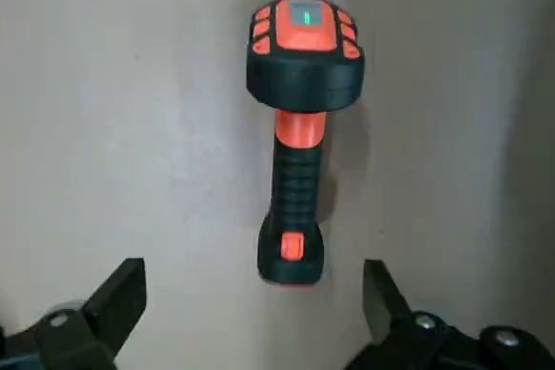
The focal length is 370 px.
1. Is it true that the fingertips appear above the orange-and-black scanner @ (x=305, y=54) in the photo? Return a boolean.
False.
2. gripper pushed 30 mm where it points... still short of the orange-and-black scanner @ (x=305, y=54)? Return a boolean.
True
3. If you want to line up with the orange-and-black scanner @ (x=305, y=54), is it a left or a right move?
Right.
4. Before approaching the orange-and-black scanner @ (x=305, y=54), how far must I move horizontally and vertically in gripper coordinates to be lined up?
Right 24 mm, up 96 mm.
